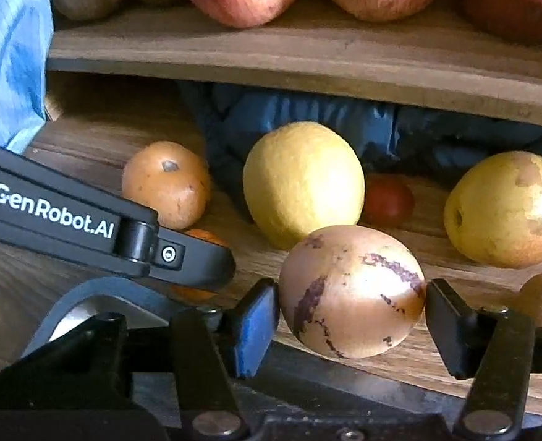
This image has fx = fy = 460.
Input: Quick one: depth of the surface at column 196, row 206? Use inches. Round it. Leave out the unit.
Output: 9
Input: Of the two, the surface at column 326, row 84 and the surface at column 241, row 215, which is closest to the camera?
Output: surface at column 326, row 84
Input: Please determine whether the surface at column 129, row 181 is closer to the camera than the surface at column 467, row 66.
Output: No.
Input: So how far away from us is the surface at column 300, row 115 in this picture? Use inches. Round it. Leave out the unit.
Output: 9
